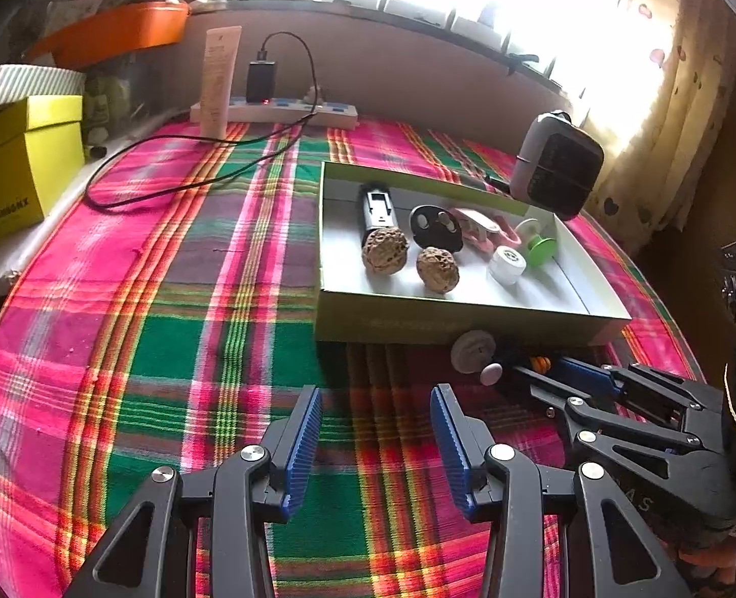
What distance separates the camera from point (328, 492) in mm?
107

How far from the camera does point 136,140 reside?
0.306 m

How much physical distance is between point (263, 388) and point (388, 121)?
52.7cm

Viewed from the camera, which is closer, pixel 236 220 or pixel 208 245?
pixel 208 245

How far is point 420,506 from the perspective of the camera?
4.30 inches

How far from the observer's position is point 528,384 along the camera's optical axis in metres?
0.139

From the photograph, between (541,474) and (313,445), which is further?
(313,445)

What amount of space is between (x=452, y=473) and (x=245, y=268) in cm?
15.8

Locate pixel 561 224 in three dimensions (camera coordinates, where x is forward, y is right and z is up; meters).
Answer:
(0.267, 0.196, 0.078)

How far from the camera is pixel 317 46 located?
42.9 cm

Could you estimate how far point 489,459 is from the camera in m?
0.072

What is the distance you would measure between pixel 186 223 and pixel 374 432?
0.193m

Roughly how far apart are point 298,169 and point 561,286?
0.896 feet

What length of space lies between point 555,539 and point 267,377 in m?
0.167

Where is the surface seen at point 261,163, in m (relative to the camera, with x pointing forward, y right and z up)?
(0.282, -0.108, 0.137)

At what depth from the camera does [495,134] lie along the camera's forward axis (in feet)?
1.972

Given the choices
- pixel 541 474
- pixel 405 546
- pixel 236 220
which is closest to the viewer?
pixel 541 474

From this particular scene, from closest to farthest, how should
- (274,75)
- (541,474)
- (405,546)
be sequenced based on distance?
(541,474), (405,546), (274,75)

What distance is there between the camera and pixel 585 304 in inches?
9.28

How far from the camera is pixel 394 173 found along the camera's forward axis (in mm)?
241

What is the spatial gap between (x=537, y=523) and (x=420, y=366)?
0.373 ft

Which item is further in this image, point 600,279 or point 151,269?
point 600,279

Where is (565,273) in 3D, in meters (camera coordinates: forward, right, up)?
(0.263, 0.194, 0.027)
